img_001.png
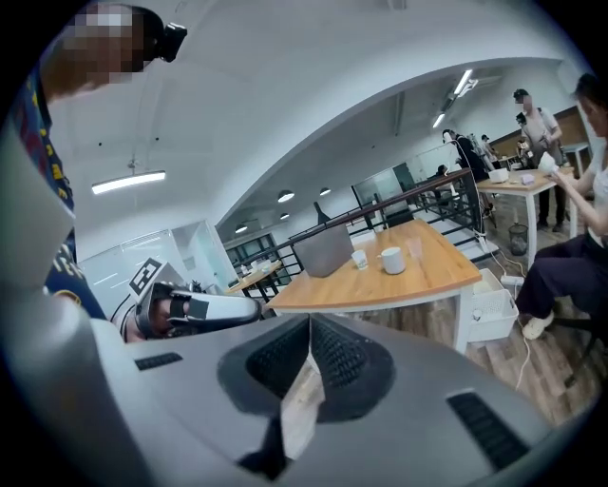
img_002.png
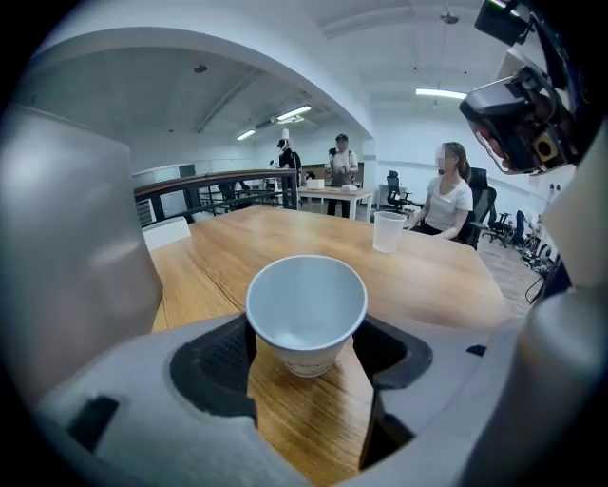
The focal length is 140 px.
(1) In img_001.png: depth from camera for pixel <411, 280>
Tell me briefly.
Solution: It's about 1.4 ft away.
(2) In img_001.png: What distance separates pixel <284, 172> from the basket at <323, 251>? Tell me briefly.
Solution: Estimated: 15.1 ft.
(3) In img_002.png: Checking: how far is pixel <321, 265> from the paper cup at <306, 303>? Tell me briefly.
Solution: approx 0.1 ft
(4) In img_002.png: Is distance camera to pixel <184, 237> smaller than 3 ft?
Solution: Yes
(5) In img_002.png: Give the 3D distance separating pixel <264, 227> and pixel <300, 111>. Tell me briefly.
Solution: 14.1 ft or so.
